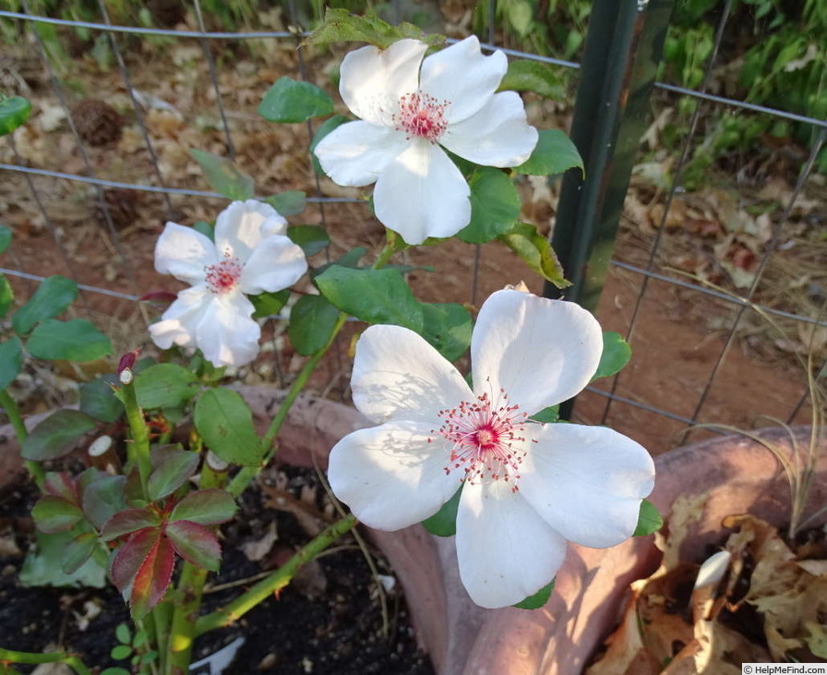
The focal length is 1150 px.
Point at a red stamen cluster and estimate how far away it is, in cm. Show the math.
Pixel: (485, 439)
Endpoints: (462, 402), (516, 490)
Apparent size = sqrt((516 - 462)^2 + (490 - 402)^2) = 103 px
Real size: about 2.8 cm
Depth = focal length * real size / apparent size = 1150 * 2.8 / 103 = 31.3 cm
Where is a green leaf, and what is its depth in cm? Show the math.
Pixel: (365, 30)
Endpoints: (317, 28), (444, 37)
Apparent size = sqrt((444 - 317)^2 + (37 - 28)^2) = 127 px
Real size: about 3.8 cm
Depth = focal length * real size / apparent size = 1150 * 3.8 / 127 = 34.4 cm
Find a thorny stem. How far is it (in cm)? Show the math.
Pixel: (303, 379)
Endpoints: (233, 494), (397, 235)
Apparent size = sqrt((397 - 233)^2 + (494 - 235)^2) = 307 px
Real size: about 10.6 cm
Depth = focal length * real size / apparent size = 1150 * 10.6 / 307 = 39.7 cm
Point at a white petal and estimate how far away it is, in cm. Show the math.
Pixel: (587, 482)
Endpoints: (529, 448), (638, 512)
Apparent size = sqrt((638 - 529)^2 + (512 - 448)^2) = 126 px
Real size: about 3.3 cm
Depth = focal length * real size / apparent size = 1150 * 3.3 / 126 = 30.1 cm
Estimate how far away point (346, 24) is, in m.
0.336
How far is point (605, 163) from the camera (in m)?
0.428
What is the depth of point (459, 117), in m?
0.346
